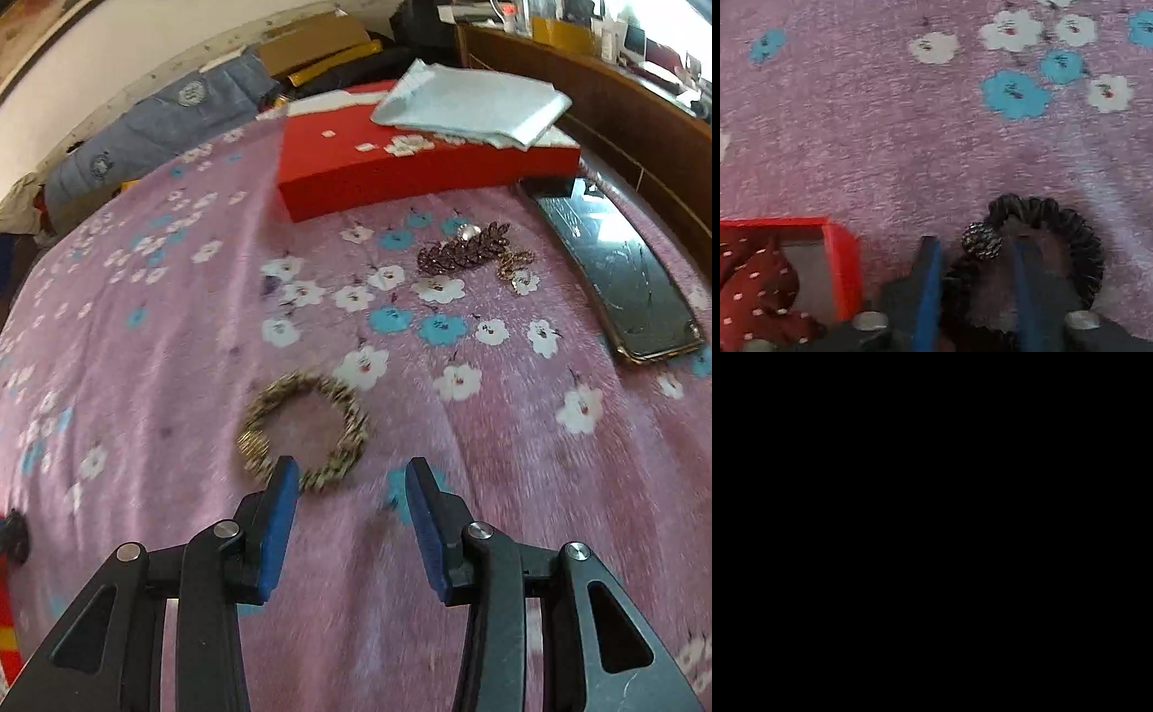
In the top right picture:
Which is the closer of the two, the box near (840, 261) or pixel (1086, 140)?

The box near (840, 261)

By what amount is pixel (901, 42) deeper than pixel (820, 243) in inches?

About 1.2 in

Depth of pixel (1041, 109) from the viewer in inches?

About 5.7 in

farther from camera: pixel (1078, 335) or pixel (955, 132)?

Pixel (955, 132)

